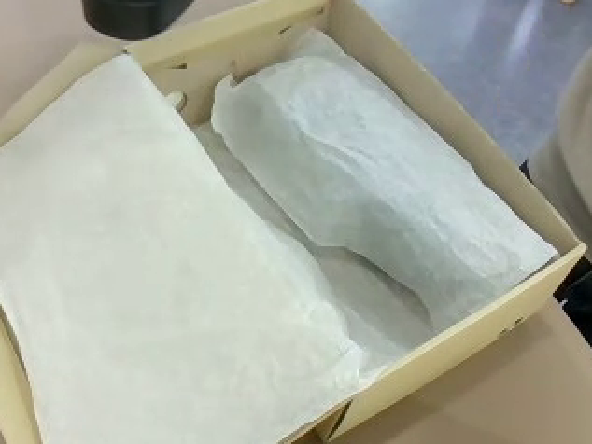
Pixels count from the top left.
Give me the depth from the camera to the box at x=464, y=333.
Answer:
roughly 42.2 centimetres
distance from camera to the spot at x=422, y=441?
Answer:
roughly 48.7 centimetres
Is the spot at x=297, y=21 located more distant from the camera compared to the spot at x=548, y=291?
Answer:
yep
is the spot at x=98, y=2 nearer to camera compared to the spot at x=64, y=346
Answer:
yep
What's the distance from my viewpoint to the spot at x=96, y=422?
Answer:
roughly 43.9 centimetres
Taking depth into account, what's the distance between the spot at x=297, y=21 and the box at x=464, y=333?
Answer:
roughly 33.5 centimetres
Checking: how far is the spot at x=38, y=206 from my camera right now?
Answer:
roughly 50.6 centimetres
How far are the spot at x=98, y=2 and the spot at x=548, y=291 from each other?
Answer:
roughly 38.4 centimetres
